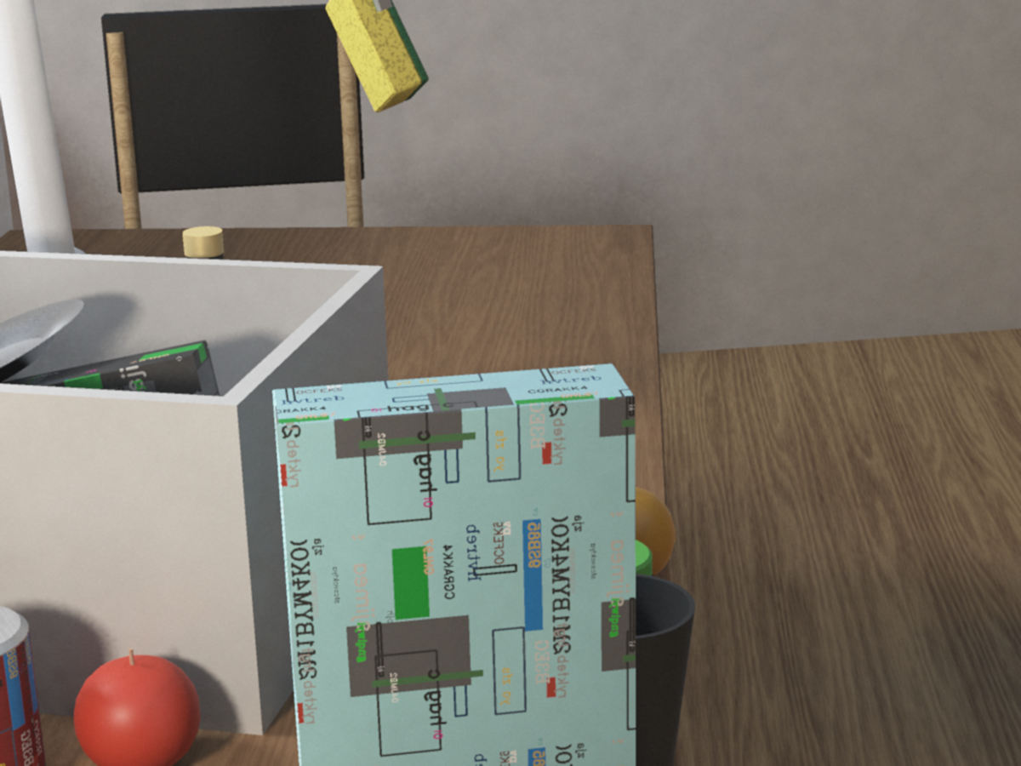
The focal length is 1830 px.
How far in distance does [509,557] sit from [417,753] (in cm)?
12.0

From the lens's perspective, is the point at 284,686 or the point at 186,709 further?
the point at 284,686

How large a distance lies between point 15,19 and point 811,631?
162.2 centimetres

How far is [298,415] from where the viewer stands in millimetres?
901

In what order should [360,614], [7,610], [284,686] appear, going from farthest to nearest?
[284,686]
[7,610]
[360,614]

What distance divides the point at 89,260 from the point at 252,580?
0.381 m

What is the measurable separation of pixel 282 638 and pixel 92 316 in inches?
14.08

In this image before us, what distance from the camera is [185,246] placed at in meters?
1.407

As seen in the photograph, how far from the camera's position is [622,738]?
980 millimetres

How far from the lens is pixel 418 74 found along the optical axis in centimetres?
148.4

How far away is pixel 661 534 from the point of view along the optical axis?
1307mm

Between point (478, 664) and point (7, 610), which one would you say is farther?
point (7, 610)

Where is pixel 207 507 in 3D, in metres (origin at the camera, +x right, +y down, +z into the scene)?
(-0.182, 0.075, 1.100)

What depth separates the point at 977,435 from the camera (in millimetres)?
3457

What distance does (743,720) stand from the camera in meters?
2.484

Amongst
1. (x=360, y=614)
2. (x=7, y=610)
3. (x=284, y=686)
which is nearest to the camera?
(x=360, y=614)

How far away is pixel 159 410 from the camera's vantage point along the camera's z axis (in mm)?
1085

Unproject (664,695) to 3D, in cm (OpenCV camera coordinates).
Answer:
(8.8, 17.9, 104.5)

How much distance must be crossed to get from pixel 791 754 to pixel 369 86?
1.244 metres

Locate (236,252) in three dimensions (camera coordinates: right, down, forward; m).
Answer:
(-0.334, -0.159, 2.231)

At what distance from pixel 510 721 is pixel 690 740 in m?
1.520

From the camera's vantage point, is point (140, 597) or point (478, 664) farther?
point (140, 597)

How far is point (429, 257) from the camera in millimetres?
2188
